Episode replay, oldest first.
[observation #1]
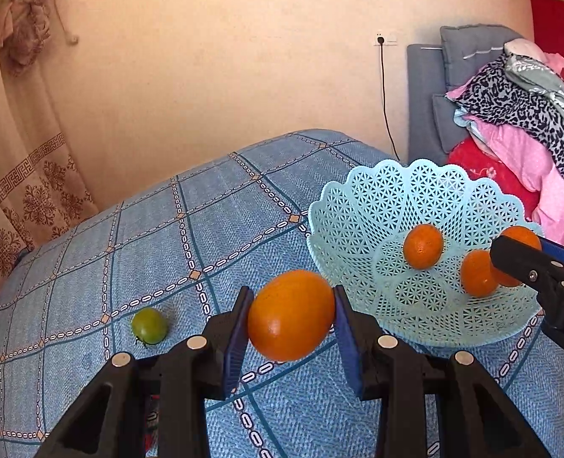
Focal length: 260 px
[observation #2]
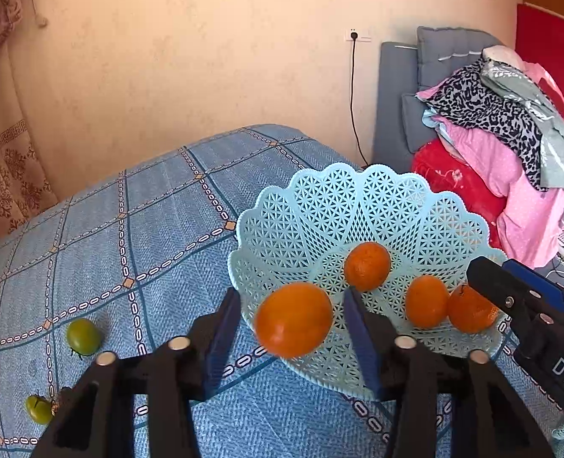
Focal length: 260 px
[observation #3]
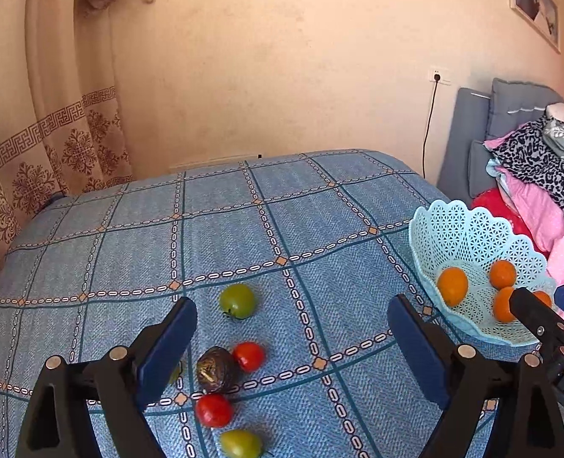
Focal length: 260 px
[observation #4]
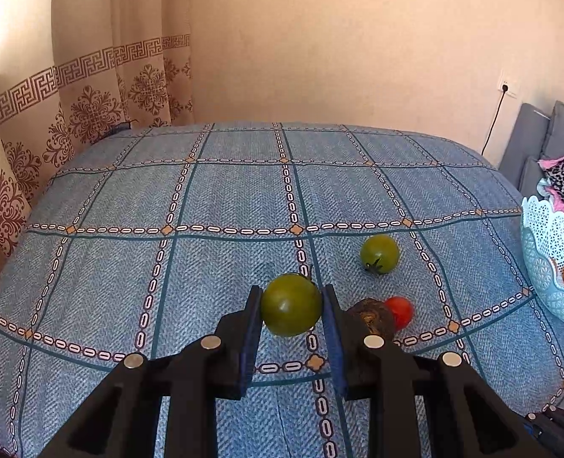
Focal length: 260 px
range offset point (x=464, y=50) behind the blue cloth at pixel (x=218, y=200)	19 inches
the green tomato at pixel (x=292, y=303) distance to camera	4 inches
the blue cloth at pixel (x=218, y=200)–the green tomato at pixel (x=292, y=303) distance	7 inches
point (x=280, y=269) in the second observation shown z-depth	8 inches
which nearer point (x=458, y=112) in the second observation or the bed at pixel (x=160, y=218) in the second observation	the bed at pixel (x=160, y=218) in the second observation
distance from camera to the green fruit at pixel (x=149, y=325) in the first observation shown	8 inches
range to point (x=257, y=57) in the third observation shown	34 inches
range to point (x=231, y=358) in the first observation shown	3 inches
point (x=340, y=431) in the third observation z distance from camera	6 inches
